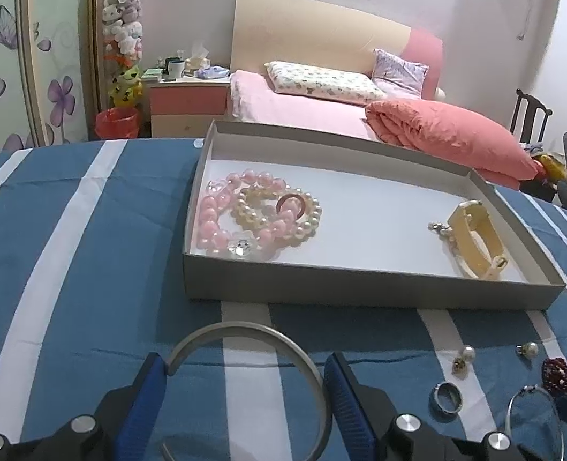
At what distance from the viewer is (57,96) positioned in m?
1.262

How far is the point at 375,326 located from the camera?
0.629 ft

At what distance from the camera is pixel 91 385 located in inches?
5.06

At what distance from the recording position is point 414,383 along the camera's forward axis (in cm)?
16.4

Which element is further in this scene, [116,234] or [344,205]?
[344,205]

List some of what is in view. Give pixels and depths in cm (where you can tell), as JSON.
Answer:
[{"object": "open silver bangle", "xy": [310, 374]}, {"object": "grey tray", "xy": [355, 291], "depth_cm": 19.0}, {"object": "pink quilt", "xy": [446, 136], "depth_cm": 110.3}, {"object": "cream bracelet", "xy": [476, 238]}]

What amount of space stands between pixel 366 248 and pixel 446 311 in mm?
78

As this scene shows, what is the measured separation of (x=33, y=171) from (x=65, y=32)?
5.238ft

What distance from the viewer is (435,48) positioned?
1.973m

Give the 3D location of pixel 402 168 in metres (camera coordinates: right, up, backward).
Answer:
(0.140, 0.076, -0.368)

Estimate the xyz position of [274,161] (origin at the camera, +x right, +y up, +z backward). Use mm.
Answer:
(-8, 71, -336)

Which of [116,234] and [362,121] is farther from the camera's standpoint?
[362,121]

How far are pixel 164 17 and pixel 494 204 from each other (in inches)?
82.60

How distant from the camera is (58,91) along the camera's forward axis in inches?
49.87

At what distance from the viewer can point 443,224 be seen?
300 millimetres

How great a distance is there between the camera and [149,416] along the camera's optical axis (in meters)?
0.085

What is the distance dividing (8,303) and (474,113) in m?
1.683

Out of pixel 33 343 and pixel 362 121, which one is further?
pixel 362 121
